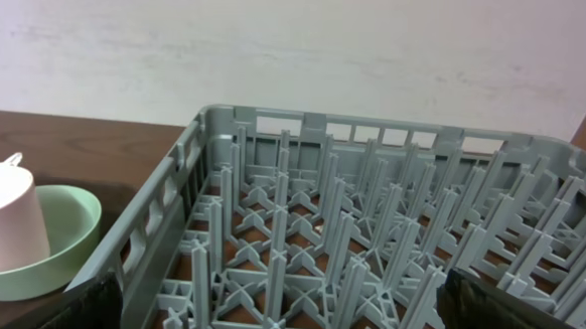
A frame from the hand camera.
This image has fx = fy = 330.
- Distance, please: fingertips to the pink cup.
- About 246 mm
